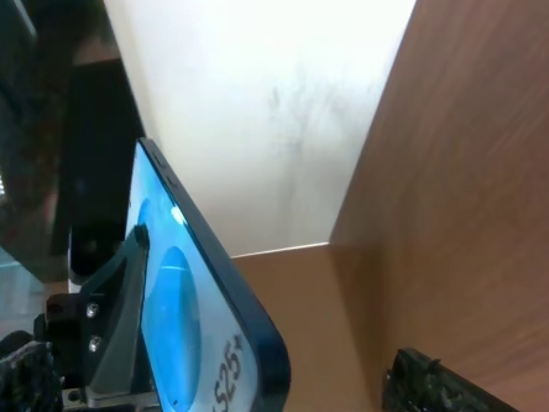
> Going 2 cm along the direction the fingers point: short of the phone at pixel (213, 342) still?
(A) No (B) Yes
(A) No
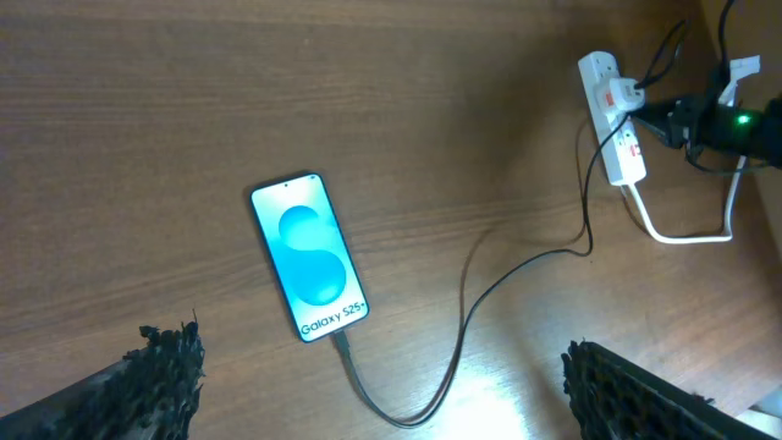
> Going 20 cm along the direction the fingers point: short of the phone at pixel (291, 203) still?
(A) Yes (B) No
(A) Yes
